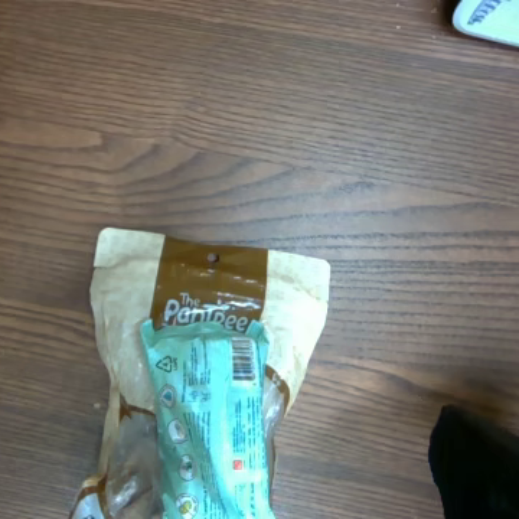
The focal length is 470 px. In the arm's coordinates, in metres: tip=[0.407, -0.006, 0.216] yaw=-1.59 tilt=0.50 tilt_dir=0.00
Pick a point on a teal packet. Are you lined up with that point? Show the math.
Teal packet: pixel (205, 358)
Going straight down, the gripper lands at: (202, 330)
Offset right in the picture ≈ 0.001 m
Offset up in the picture ≈ -0.015 m
Picture right, in the arm's axes = (cos(yaw), sin(yaw)) = (cos(-1.59), sin(-1.59)) = (-0.019, -1.000)
Picture up, in the arm's axes = (-sin(yaw), cos(yaw)) = (1.000, -0.019)
Move = offset right × picture right + offset up × picture up = 0.001 × (-0.019, -1.000) + (-0.015) × (1.000, -0.019) = (-0.015, -0.001) m
Target = tip + move = (0.407, -0.006) + (-0.015, -0.001) = (0.392, -0.007) m
Length of the move = √((-0.015)² + (-0.001)²) = 0.015 m
Lined up (within 0.02 m)? 0.015 < 0.02, so yes
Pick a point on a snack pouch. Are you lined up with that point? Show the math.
Snack pouch: pixel (240, 293)
Going straight down, the gripper lands at: (202, 330)
Offset right in the picture ≈ 0.023 m
Offset up in the picture ≈ 0.021 m
Picture right, in the arm's axes = (cos(yaw), sin(yaw)) = (cos(-1.59), sin(-1.59)) = (-0.019, -1.000)
Picture up, in the arm's axes = (-sin(yaw), cos(yaw)) = (1.000, -0.019)
Move = offset right × picture right + offset up × picture up = 0.023 × (-0.019, -1.000) + 0.021 × (1.000, -0.019) = (0.021, -0.023) m
Target = tip + move = (0.407, -0.006) + (0.021, -0.023) = (0.428, -0.029) m
Length of the move = √(0.021² + (-0.023)²) = 0.031 m
Lined up (within 0.02 m)? 0.031 ≥ 0.02, so no
